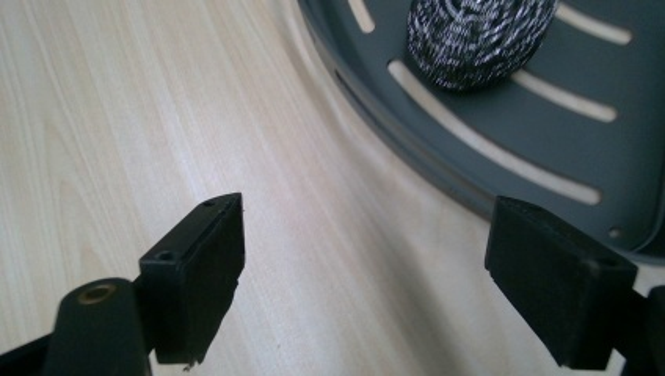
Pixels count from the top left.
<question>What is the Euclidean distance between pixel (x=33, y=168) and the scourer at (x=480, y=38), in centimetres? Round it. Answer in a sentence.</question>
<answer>The distance of pixel (x=33, y=168) from the scourer at (x=480, y=38) is about 25 centimetres.</answer>
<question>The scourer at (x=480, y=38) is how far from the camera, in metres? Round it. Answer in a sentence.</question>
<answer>The scourer at (x=480, y=38) has a depth from the camera of 0.13 metres.</answer>
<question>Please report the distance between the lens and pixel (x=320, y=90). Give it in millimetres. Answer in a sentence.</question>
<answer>The estimated depth of pixel (x=320, y=90) from the camera is 183 millimetres.</answer>
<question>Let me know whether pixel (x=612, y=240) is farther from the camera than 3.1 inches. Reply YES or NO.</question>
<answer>YES.</answer>
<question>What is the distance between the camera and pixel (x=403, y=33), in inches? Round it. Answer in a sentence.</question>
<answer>The range from the camera to pixel (x=403, y=33) is 7 inches.</answer>
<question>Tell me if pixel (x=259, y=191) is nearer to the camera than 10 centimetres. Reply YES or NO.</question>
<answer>NO.</answer>
